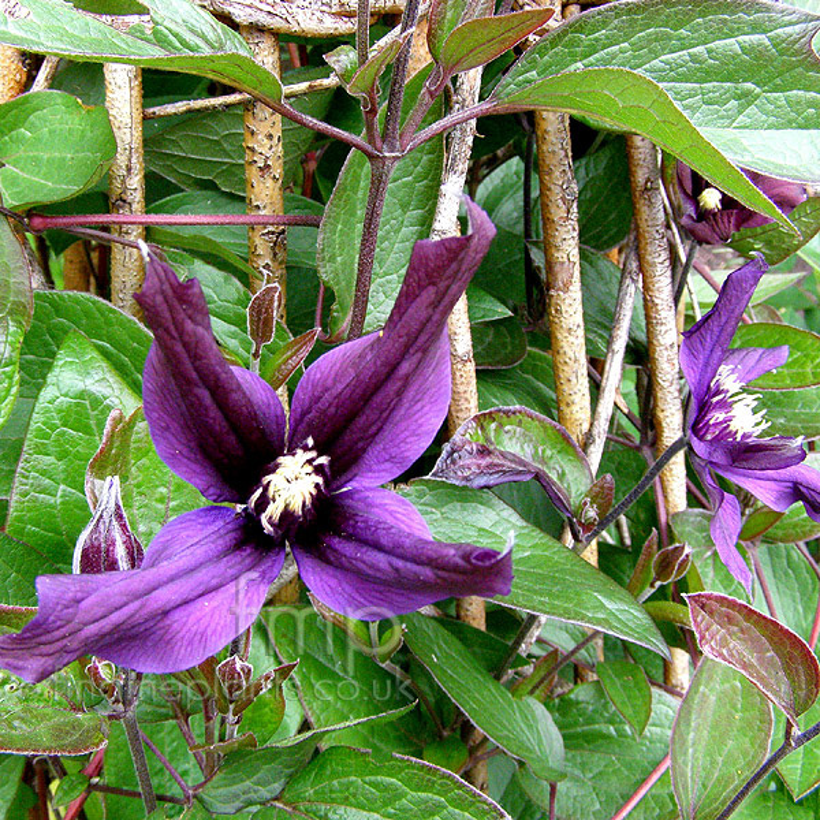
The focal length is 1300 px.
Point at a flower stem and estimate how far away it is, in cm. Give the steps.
Pixel: (369, 242)
Opposite edges: (354, 338), (383, 159)
Size in pixels = √((383 − 354)² + (338 − 159)²) = 181 px
Physical size ≈ 4.7 cm
Depth = focal length × physical size ÷ size in pixels = 1300 × 4.7 ÷ 181 = 33.8 cm
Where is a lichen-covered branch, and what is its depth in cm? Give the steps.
Pixel: (659, 336)
Opposite edges: (643, 140), (684, 689)
Size in pixels = √((684 − 643)² + (689 − 140)²) = 551 px
Physical size ≈ 18.4 cm
Depth = focal length × physical size ÷ size in pixels = 1300 × 18.4 ÷ 551 = 43.4 cm
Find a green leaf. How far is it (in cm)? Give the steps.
Pixel: (634, 116)
Opposite edges: (525, 59), (787, 220)
Size in pixels = √((787 − 525)² + (220 − 59)²) = 308 px
Physical size ≈ 7.2 cm
Depth = focal length × physical size ÷ size in pixels = 1300 × 7.2 ÷ 308 = 30.4 cm
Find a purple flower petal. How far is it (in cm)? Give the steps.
Pixel: (391, 371)
Opposite edges: (334, 485), (481, 212)
Size in pixels = √((481 − 334)² + (485 − 212)²) = 310 px
Physical size ≈ 7.1 cm
Depth = focal length × physical size ÷ size in pixels = 1300 × 7.1 ÷ 310 = 29.8 cm
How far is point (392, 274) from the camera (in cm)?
37.8
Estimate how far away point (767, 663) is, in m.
0.338
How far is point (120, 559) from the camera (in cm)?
28.5
